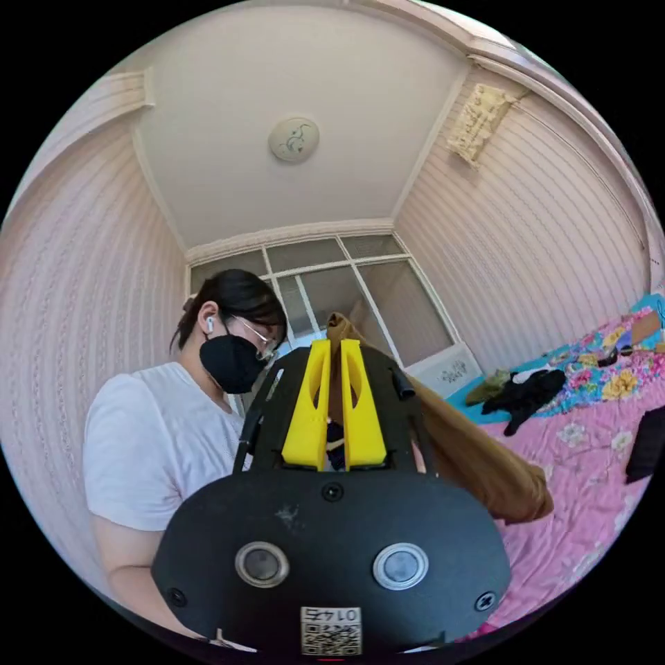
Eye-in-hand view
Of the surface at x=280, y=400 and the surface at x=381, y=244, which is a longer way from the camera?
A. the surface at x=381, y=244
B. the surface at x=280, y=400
A
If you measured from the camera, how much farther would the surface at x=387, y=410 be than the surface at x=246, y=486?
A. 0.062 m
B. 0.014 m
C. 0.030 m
C
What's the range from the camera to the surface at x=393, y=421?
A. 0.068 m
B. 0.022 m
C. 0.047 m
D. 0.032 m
A
